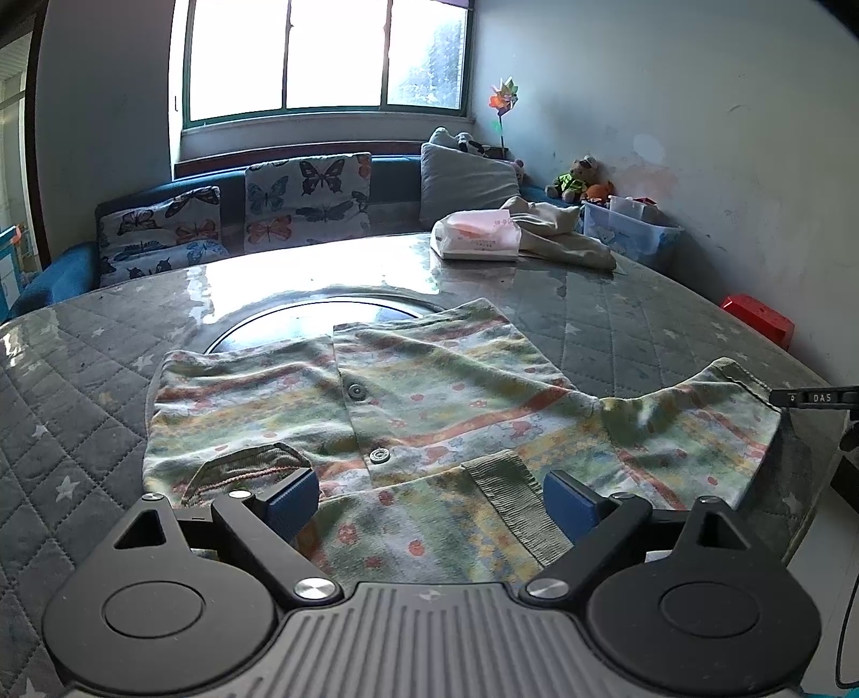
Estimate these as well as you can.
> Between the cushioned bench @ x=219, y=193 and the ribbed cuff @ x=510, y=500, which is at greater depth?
the cushioned bench
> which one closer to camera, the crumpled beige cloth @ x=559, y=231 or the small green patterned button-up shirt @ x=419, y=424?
the small green patterned button-up shirt
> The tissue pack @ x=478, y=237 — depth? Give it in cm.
55.8 centimetres
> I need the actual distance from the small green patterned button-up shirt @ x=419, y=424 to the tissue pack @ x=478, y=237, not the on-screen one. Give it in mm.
380 millimetres
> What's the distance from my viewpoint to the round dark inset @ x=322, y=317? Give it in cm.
40.6 centimetres
